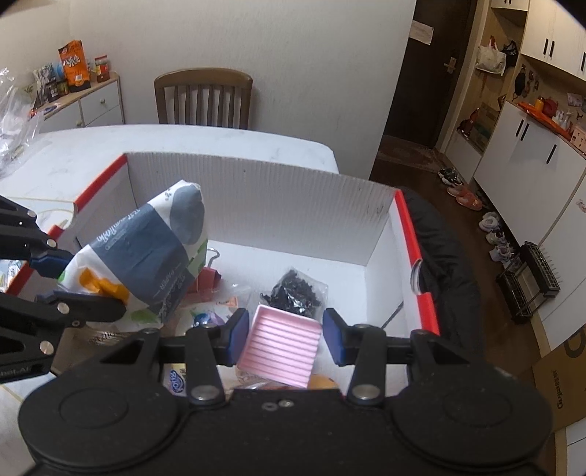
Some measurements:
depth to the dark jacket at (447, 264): 28 cm
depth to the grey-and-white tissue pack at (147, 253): 15 cm
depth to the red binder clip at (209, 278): 25 cm
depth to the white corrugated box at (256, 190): 26 cm
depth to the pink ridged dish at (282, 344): 15 cm
